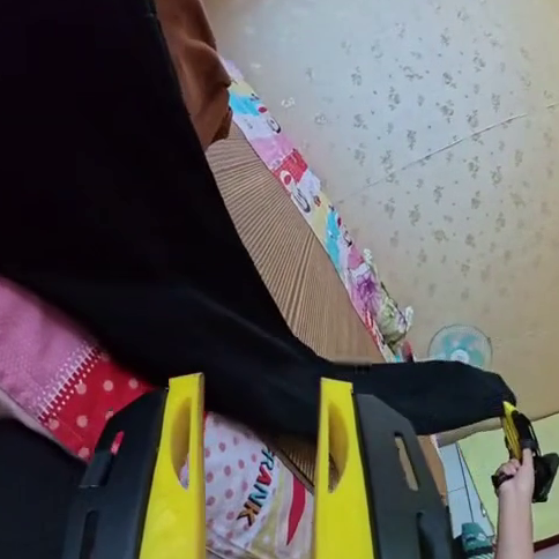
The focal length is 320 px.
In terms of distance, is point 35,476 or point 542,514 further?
point 542,514

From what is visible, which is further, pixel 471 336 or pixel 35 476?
pixel 471 336

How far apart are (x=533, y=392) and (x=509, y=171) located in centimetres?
149.6

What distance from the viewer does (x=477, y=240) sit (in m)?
1.593

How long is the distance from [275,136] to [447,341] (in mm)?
1306

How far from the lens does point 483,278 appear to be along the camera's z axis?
1.652 metres

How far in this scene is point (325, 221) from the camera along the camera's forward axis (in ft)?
4.471

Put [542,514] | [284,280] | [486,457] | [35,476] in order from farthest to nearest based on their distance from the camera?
[486,457] > [542,514] > [284,280] > [35,476]

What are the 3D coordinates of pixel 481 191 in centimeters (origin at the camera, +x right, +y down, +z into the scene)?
(100.4, -51.2, 150.4)

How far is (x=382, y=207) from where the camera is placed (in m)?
1.641

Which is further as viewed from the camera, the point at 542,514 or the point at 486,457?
the point at 486,457

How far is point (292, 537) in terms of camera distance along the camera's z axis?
27.1cm

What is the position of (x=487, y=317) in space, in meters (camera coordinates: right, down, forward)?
(1.234, 0.144, 1.718)

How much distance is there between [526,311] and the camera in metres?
1.651

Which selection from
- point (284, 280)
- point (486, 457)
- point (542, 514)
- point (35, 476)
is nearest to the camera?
point (35, 476)

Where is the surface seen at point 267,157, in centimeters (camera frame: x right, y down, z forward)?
(-3.6, -40.1, 106.0)

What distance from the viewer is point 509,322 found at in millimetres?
1698

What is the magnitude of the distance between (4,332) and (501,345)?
2.267m

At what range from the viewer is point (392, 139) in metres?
1.513

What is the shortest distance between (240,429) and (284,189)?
831mm

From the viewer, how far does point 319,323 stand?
672mm

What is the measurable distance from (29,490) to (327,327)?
0.631m

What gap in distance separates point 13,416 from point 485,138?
6.241ft
